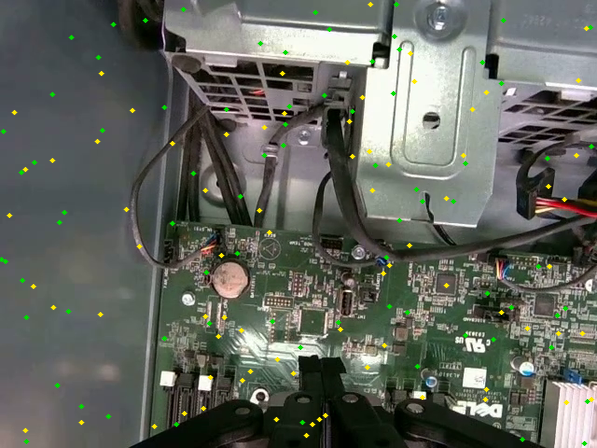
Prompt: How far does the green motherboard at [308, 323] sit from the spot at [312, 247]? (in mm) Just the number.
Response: 43

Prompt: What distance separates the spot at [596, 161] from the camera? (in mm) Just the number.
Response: 222

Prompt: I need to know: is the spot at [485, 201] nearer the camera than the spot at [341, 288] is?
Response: Yes

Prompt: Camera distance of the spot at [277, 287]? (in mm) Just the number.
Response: 212

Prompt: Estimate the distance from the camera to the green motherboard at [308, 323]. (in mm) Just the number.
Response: 212

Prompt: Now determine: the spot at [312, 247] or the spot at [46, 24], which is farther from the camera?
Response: spot at [312, 247]

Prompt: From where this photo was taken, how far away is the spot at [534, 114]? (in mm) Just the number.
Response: 161

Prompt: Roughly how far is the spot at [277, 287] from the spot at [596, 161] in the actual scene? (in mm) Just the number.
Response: 207

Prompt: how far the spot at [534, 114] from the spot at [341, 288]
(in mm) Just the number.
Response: 123

